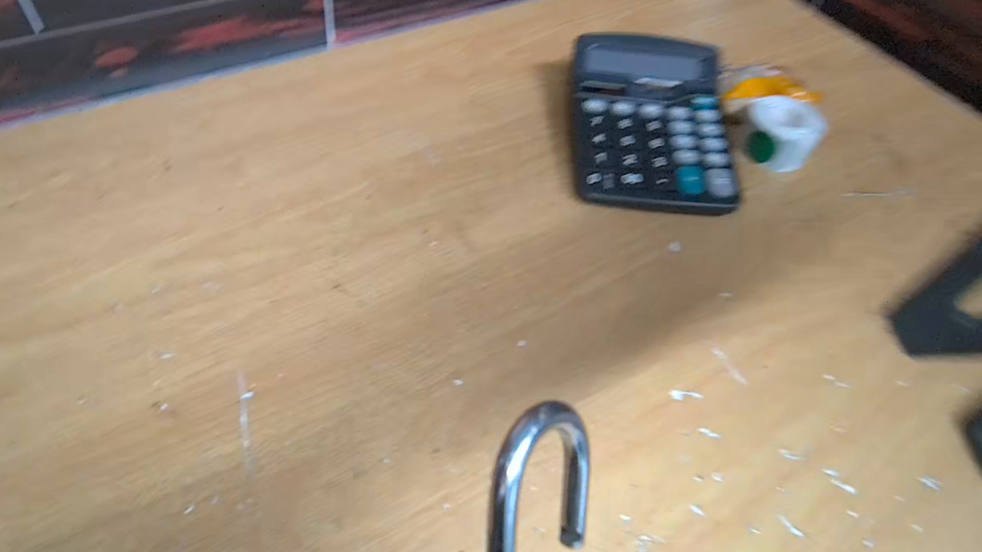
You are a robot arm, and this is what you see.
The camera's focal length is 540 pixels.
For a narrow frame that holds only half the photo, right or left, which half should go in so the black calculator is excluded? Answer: Left.
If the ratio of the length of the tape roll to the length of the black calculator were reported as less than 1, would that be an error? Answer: No.
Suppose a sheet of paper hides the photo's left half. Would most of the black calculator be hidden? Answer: No.
